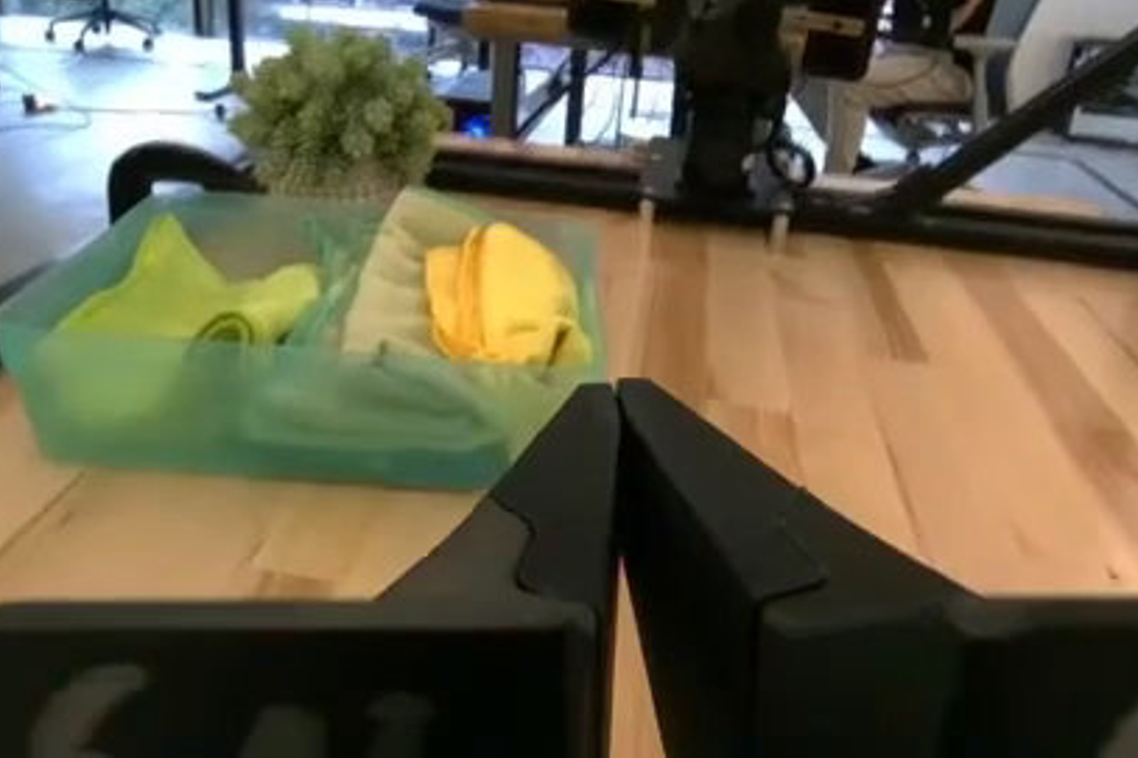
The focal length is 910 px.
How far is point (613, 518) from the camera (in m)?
0.075
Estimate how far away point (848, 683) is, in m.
0.046
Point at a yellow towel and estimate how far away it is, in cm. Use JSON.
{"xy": [501, 286], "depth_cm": 43.6}
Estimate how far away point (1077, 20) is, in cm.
382.6
